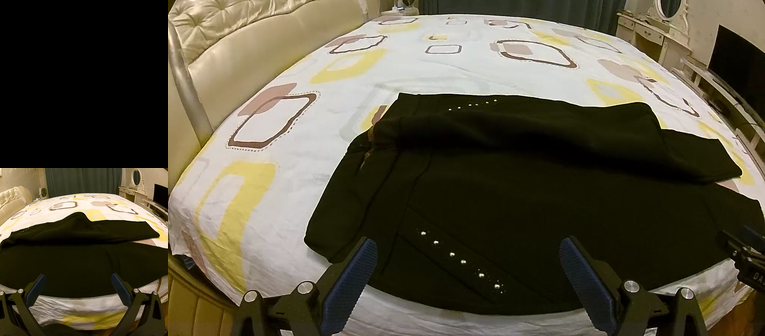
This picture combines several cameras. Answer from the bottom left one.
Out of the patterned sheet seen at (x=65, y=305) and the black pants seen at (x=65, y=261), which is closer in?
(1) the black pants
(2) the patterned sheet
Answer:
(2) the patterned sheet
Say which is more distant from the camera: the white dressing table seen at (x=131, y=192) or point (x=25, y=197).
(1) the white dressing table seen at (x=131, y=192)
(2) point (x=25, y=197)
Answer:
(1) the white dressing table seen at (x=131, y=192)
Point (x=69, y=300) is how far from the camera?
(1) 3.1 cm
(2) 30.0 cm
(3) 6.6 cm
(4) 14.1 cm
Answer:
(4) 14.1 cm
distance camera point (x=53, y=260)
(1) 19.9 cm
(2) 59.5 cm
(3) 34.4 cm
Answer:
(1) 19.9 cm
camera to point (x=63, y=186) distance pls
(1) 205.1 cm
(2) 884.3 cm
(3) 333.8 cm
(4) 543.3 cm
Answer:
(1) 205.1 cm
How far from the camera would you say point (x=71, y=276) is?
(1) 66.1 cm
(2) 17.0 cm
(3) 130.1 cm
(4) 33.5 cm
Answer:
(2) 17.0 cm
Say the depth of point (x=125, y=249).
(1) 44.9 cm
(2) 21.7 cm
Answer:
(2) 21.7 cm
